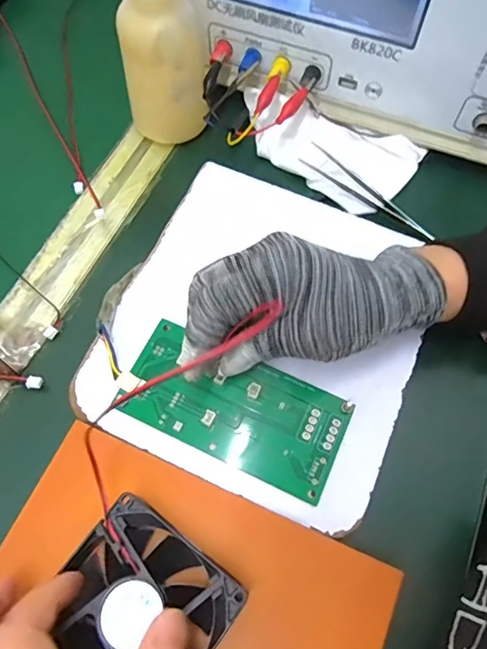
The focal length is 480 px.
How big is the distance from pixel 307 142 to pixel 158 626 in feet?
1.10

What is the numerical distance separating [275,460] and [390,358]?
10.1cm

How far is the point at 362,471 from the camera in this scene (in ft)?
0.91

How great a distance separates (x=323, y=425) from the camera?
0.935 feet

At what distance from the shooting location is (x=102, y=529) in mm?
235

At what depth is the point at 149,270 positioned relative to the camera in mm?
330

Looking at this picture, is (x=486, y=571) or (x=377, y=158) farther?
(x=377, y=158)

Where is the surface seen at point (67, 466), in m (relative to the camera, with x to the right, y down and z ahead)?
(-0.098, 0.080, 0.266)

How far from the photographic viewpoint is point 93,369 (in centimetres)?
29.9

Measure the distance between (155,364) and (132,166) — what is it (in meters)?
0.18

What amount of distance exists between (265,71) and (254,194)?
0.11 meters

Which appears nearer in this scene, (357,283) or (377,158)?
(357,283)

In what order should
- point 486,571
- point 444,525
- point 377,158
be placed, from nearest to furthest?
point 486,571 → point 444,525 → point 377,158

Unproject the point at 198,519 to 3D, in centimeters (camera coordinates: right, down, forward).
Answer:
(-2.5, 10.9, 26.3)

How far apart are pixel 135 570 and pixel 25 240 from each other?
1.054ft

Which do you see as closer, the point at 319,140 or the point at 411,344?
the point at 411,344

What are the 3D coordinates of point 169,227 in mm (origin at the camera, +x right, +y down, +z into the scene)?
(-53, -69, 343)

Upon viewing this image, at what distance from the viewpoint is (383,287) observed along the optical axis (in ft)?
0.83

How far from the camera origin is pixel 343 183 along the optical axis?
0.37m

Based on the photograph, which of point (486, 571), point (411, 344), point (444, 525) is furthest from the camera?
point (411, 344)

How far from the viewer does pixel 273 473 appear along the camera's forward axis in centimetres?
27.4

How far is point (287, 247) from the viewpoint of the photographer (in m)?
0.24

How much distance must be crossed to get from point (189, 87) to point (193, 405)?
0.23 meters
